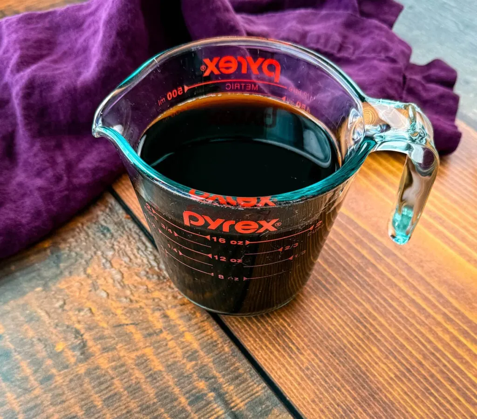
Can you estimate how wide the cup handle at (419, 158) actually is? The cup handle at (419, 158) is roughly 1.1 in across.
